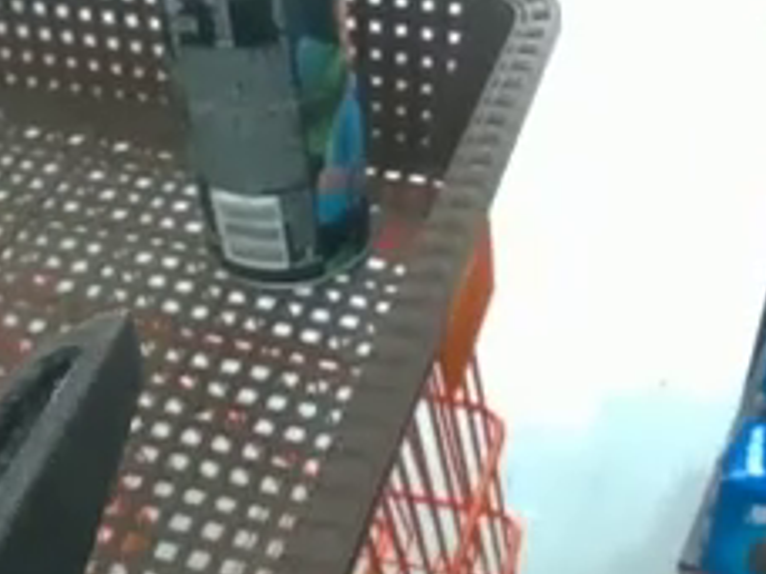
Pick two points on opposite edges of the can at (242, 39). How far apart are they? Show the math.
True span ≈ 5.3 cm
Edges: (169, 48), (346, 27)
Span in the image = √((346 - 169)² + (48 - 27)²) = 178 px
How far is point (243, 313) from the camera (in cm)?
39.7
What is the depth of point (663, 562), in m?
1.156
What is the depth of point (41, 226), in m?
0.432
